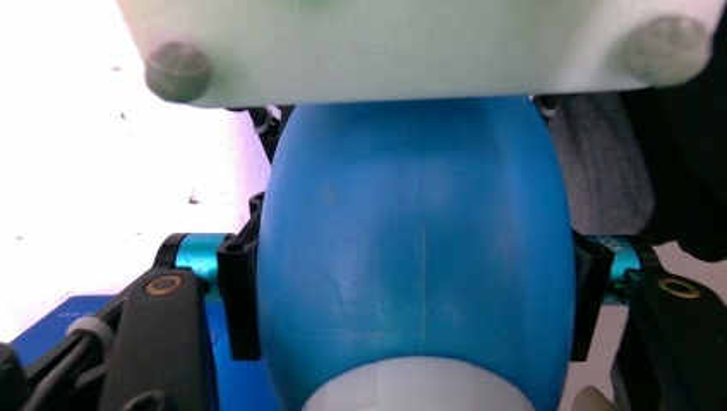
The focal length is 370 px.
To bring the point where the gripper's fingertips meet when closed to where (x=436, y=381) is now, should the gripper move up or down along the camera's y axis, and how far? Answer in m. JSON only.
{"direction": "down", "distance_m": 0.018}

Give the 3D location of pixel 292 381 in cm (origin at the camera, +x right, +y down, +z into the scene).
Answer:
(-1.2, 3.0, 6.4)

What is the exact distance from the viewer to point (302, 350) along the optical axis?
62 millimetres

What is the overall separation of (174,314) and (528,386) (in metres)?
0.060

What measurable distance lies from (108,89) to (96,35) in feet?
0.113

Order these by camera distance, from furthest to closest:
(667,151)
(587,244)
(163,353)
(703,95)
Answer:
(667,151) > (703,95) > (587,244) > (163,353)

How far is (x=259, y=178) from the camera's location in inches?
10.91

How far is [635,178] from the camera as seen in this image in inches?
13.13

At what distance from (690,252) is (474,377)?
0.420 m

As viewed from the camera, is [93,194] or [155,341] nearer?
[155,341]

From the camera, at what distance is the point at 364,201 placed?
0.063 meters

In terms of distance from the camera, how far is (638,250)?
86 mm

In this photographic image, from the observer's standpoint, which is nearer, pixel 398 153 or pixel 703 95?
pixel 398 153

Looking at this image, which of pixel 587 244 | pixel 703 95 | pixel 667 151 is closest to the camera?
pixel 587 244

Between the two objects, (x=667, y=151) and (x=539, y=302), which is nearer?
(x=539, y=302)

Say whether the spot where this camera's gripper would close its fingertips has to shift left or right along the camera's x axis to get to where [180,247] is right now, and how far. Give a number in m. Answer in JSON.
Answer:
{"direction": "left", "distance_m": 0.052}

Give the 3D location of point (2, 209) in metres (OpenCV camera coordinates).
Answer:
(-0.285, 0.003, 0.292)

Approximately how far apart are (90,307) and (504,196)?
14.10 inches

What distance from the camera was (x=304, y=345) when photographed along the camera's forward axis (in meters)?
0.061

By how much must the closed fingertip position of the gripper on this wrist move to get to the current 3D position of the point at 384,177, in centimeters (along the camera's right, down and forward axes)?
(-0.6, -1.2, -5.1)

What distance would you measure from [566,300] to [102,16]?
0.988 ft

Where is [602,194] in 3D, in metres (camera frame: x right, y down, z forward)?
(0.224, -0.011, 0.346)

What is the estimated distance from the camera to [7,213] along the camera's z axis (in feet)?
0.962

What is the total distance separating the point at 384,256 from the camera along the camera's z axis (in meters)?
0.061

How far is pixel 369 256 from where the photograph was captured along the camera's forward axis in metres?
0.061

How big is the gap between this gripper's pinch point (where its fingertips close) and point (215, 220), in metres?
0.217

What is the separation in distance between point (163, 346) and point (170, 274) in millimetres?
22
